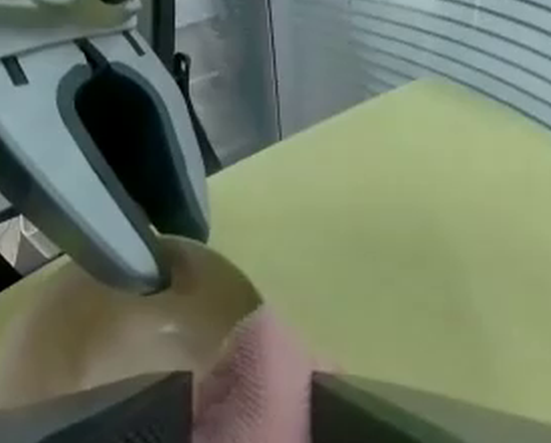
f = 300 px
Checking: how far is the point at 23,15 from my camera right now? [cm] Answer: 6.9 cm
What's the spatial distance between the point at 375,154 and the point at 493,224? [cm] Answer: 10.6 cm
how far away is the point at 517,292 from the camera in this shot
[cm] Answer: 15.2 cm
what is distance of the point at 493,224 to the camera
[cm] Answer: 18.7 cm
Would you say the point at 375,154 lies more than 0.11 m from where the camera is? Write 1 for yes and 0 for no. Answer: 1
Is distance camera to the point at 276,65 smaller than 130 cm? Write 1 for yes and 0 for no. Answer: 1
